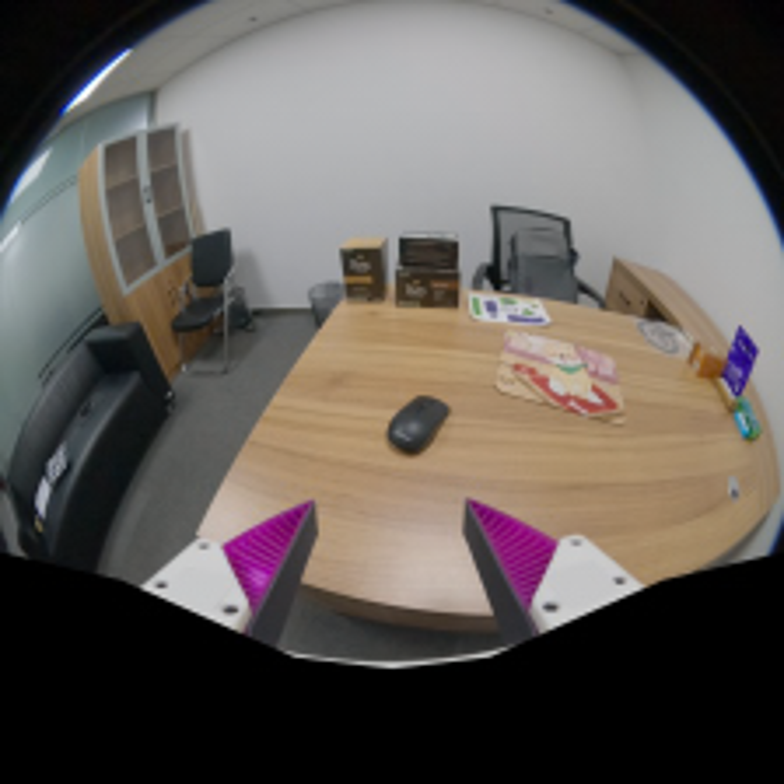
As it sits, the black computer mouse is 3 centimeters tall.
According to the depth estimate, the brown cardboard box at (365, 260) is 66 centimeters from the camera.
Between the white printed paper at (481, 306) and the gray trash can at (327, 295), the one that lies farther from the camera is the gray trash can.
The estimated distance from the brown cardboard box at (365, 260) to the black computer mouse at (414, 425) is 44 centimeters.
